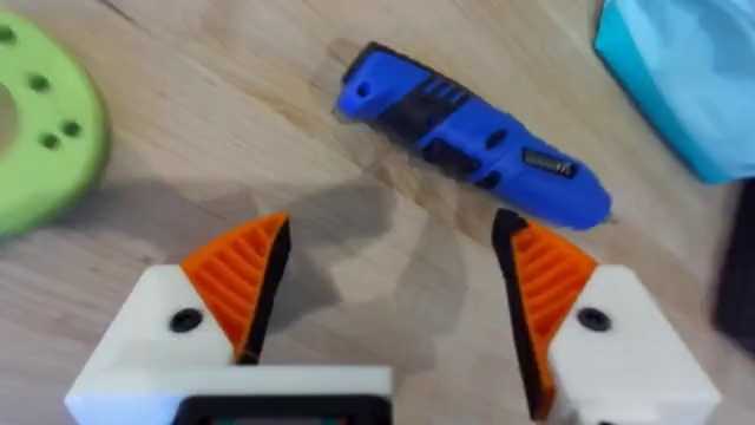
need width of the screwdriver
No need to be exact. I'd say 2 inches.
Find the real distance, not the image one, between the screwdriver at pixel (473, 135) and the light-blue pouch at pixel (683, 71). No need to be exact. Just about 9 inches.
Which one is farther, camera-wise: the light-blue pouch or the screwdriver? The light-blue pouch lies farther out.
